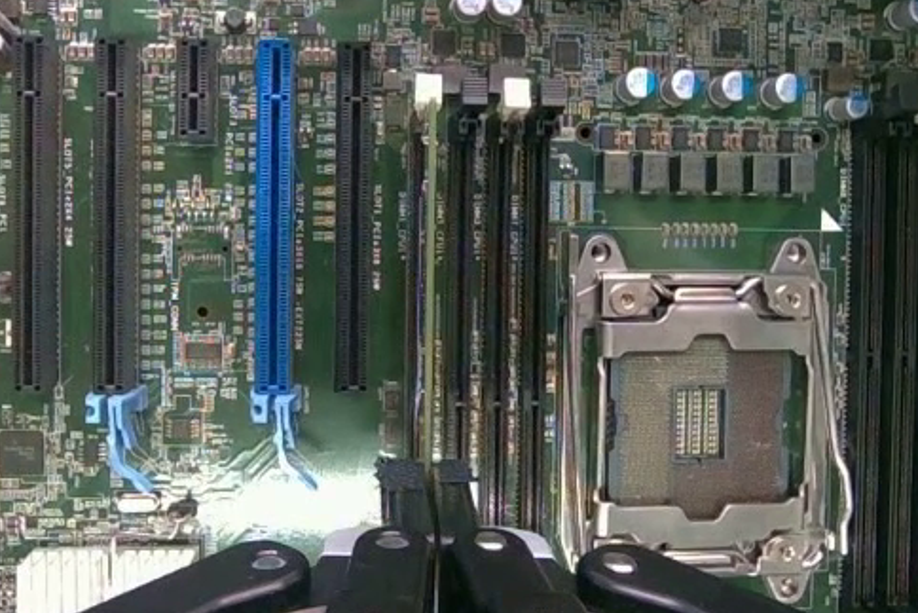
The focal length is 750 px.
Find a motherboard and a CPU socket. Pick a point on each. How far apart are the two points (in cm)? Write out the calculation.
Motherboard: at (268, 198), depth ≈ 19.3 cm
CPU socket: at (702, 454), depth ≈ 20.6 cm
Difference in the image plane ≈ 13.7 cm
Depth difference = 20.6 - 19.3 = 1.3 cm
Total distance = √(difference in the image plane² + depth difference²) = √(13.7² + 1.3²) = 13.8 cm
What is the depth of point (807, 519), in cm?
20.6
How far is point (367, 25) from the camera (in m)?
0.201
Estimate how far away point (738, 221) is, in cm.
20.8
